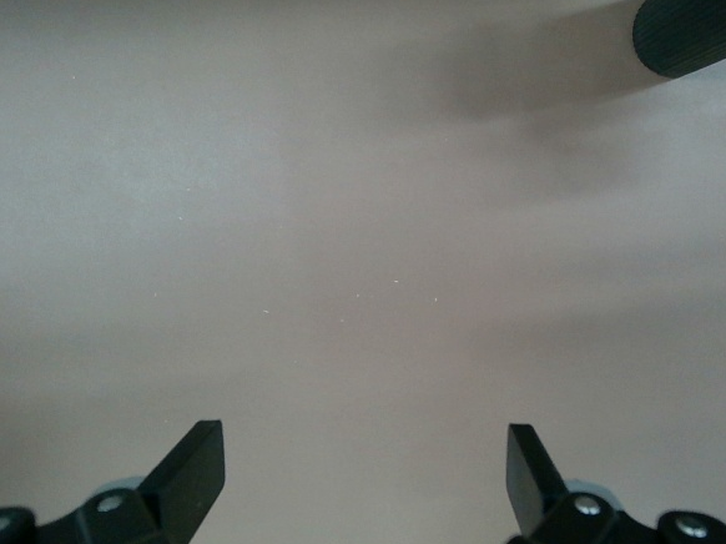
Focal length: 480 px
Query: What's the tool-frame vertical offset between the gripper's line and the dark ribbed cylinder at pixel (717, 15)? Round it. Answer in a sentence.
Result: Nudge it 23 centimeters up.
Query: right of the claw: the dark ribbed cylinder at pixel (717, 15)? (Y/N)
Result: Y.
